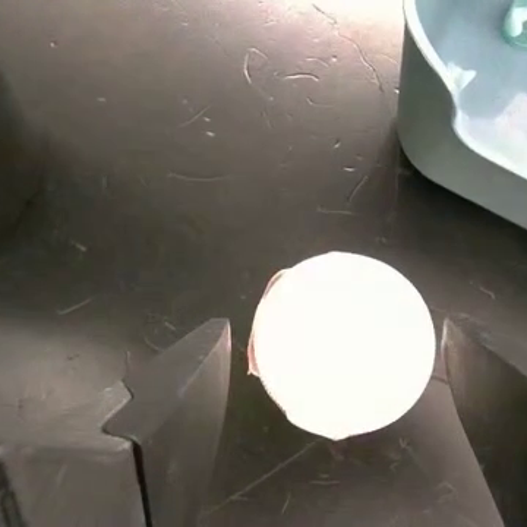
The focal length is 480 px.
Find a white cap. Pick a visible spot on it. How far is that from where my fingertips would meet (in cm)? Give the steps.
Where the fingertips would meet: at (347, 343), depth ≈ 10.9 cm
White cap: at (341, 343), depth ≈ 11.8 cm
Ahead = object depth − fingertip depth = 11.8 − 10.9 = 0.9 cm
Right of the fingertips ≈ 0.0 cm
Down from the fingertips ≈ 0.2 cm
Distance = √(ahead² + right² + down²) = √(0.9² + 0.0² + 0.2²) = 0.9 cm
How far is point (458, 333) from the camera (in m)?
0.10
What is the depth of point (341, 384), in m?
0.12
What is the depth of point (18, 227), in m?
0.20
